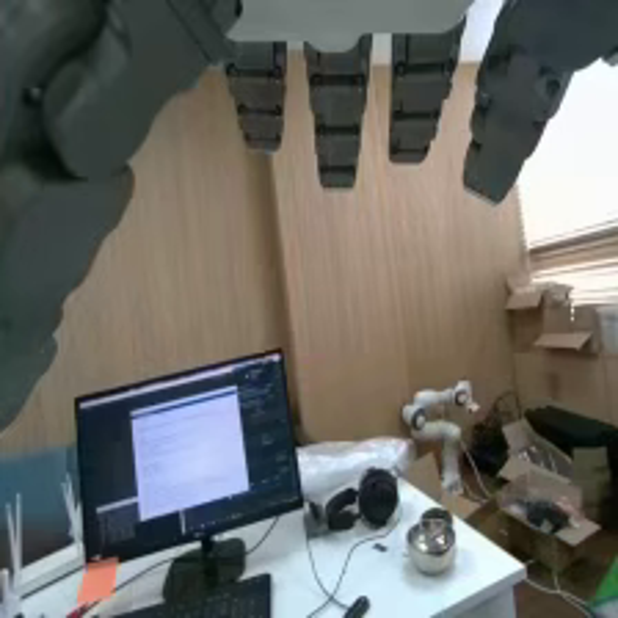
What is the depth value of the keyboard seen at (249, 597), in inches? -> 32.7
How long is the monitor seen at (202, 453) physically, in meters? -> 0.532
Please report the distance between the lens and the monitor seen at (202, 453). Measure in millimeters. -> 975
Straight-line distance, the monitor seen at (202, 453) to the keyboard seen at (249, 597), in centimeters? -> 28.5
